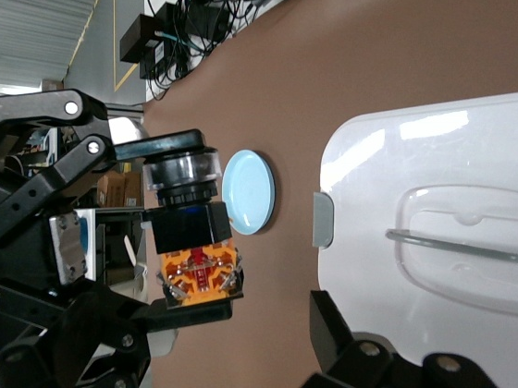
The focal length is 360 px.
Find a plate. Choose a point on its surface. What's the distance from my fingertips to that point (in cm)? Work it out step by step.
Where the fingertips would meet: pixel (204, 298), depth ≈ 16.4 cm
Plate: pixel (247, 185), depth ≈ 77.5 cm
Forward = object depth - fingertip depth = 77.5 - 16.4 = 61.1 cm
Right of the fingertips ≈ 5.3 cm
Down from the fingertips ≈ -2.2 cm
Distance = sqrt(forward^2 + right^2 + down^2) = sqrt(61.1^2 + 5.3^2 + (-2.2)^2) = 61.4 cm
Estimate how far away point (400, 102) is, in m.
0.499
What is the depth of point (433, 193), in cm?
31.3
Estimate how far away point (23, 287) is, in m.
0.145
